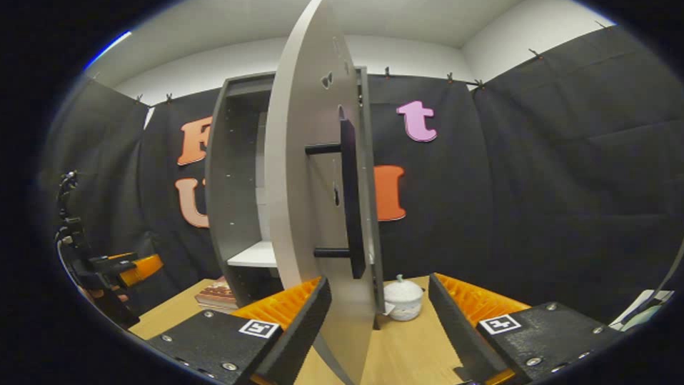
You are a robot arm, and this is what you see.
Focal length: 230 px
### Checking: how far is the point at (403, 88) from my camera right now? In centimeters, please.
That's 101.7 cm.

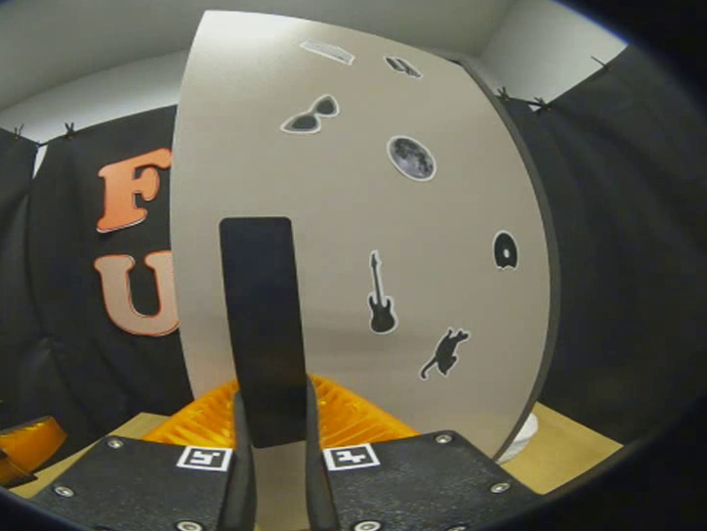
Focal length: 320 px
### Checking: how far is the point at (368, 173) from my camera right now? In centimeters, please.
That's 21.1 cm.

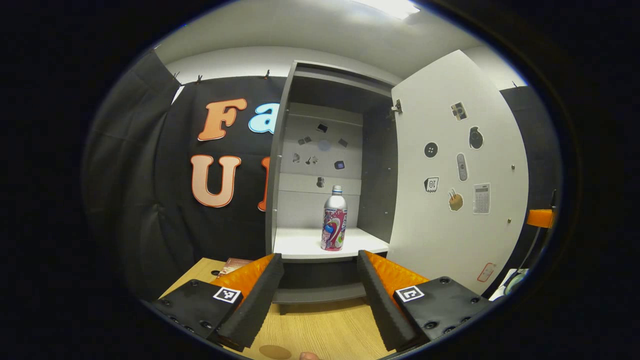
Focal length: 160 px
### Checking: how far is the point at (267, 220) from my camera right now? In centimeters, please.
That's 33.0 cm.

